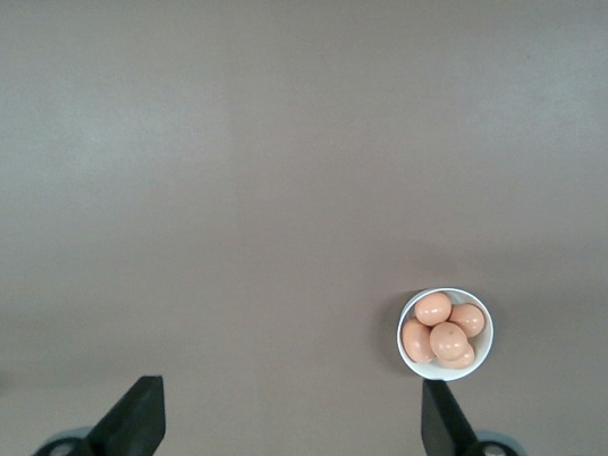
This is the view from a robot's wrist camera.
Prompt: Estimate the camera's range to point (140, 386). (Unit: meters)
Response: The estimated depth of point (140, 386) from the camera is 0.14 meters.

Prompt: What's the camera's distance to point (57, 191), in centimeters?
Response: Point (57, 191) sits 57 centimeters from the camera.

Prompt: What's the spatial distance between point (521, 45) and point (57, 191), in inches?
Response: Between point (521, 45) and point (57, 191), the distance is 24 inches.

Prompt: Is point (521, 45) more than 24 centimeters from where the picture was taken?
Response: Yes.

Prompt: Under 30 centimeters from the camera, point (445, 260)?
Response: No.

